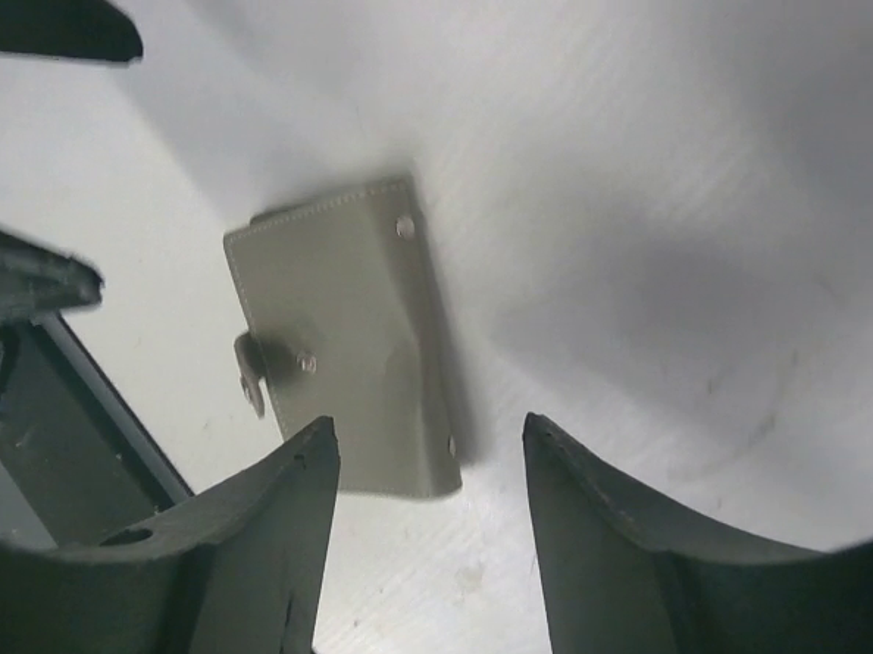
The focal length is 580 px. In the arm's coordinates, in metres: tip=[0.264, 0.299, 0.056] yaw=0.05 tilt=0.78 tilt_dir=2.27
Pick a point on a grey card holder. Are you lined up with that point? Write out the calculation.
Grey card holder: at (328, 271)
Spot straight below the gripper: (504, 380)
Offset right in the picture ~ -0.056 m
Offset up in the picture ~ 0.034 m
Picture right, in the arm's axes = (cos(yaw), sin(yaw)) = (cos(0.05), sin(0.05)) = (0.999, 0.050)
Picture up, in the arm's axes = (-sin(yaw), cos(yaw)) = (-0.050, 0.999)
Move = offset right * picture right + offset up * picture up = -0.056 * (0.999, 0.050) + 0.034 * (-0.050, 0.999) = (-0.058, 0.031) m
Target = tip + move = (0.264, 0.299) + (-0.058, 0.031) = (0.206, 0.330) m
Distance to move = sqrt((-0.058)**2 + 0.031**2) = 0.066 m
Lined up (within 0.02 m)? 0.066 >= 0.02, so no
